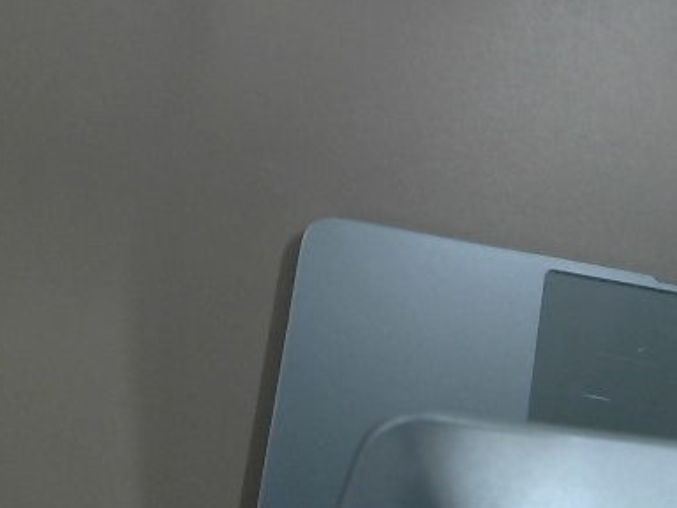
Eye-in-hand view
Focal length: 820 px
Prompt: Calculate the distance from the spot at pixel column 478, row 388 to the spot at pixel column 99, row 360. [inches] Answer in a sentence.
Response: The distance of the spot at pixel column 478, row 388 from the spot at pixel column 99, row 360 is about 4.8 inches.

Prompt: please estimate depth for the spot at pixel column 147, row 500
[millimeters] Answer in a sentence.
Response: The spot at pixel column 147, row 500 sits 258 millimeters from the camera.

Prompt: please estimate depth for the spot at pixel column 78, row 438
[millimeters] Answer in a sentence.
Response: The camera is separated from the spot at pixel column 78, row 438 by 256 millimeters.

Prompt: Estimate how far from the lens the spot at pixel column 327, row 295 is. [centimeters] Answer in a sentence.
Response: The spot at pixel column 327, row 295 lies at roughly 26.8 centimeters from the camera.

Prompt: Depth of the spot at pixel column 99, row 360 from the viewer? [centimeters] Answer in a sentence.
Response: Seen from the camera, the spot at pixel column 99, row 360 lies at a depth of 25.9 centimeters.

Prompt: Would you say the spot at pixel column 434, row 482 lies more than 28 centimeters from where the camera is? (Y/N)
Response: N.

